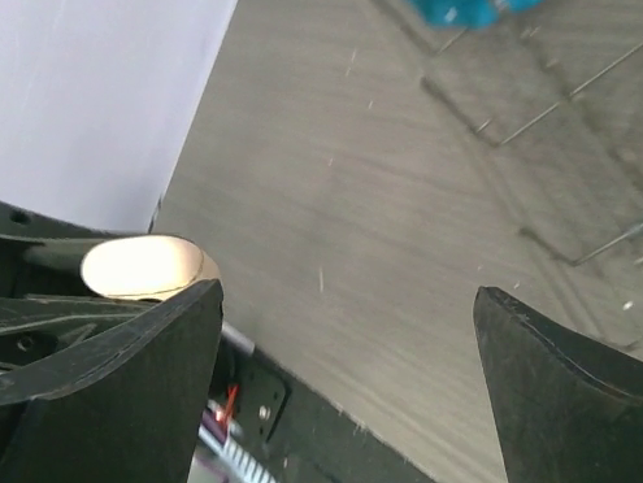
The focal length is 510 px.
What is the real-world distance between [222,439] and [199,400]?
18.73 inches

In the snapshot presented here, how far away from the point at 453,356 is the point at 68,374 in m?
0.372

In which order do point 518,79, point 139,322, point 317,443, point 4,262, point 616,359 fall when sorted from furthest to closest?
1. point 317,443
2. point 518,79
3. point 4,262
4. point 139,322
5. point 616,359

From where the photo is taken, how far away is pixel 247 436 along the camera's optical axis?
54.0cm

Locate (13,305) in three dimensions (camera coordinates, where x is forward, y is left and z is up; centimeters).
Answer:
(22.3, 13.0, -2.7)

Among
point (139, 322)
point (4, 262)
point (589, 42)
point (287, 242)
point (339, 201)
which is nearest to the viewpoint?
point (139, 322)

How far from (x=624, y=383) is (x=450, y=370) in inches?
14.13

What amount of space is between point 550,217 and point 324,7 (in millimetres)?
366

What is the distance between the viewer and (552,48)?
15.88 inches

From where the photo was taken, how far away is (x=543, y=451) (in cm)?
9.5

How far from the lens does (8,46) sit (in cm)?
60.1

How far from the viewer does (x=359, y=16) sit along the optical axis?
548 millimetres

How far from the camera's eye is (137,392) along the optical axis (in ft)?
0.318

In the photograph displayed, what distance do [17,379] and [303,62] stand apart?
1.833 feet

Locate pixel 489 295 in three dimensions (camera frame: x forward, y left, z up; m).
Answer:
(0.136, -0.046, -0.015)

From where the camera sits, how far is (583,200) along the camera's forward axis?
0.370 m

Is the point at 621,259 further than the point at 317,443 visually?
No

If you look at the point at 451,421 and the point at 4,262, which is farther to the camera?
the point at 451,421

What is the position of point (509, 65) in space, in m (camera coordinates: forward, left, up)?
(0.426, -0.162, 0.152)

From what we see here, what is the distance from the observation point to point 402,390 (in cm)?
44.2

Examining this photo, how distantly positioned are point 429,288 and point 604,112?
0.198 meters

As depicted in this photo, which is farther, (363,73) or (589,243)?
(363,73)

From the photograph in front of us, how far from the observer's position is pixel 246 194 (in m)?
0.614
